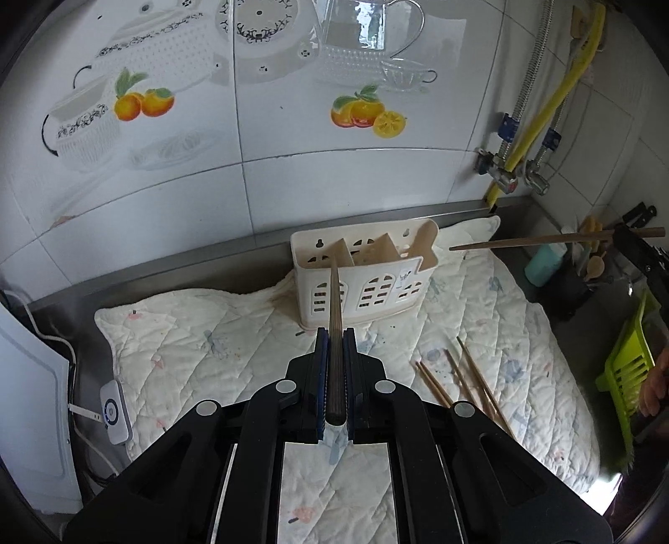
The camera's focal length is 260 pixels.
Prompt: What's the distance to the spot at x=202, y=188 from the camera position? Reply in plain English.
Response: The spot at x=202, y=188 has a depth from the camera of 25.3 centimetres.

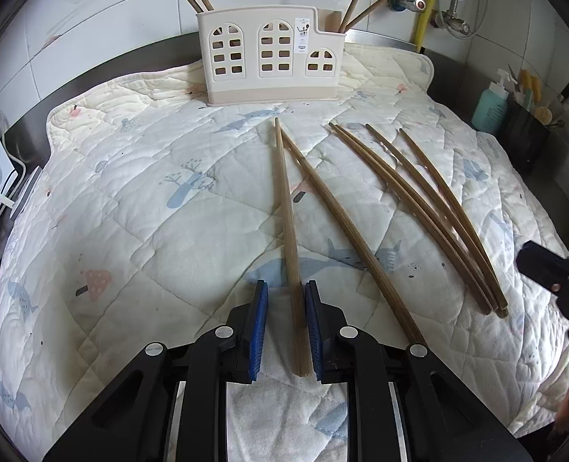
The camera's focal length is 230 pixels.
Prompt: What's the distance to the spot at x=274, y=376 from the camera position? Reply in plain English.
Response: The spot at x=274, y=376 has a depth from the camera of 9.8 centimetres.

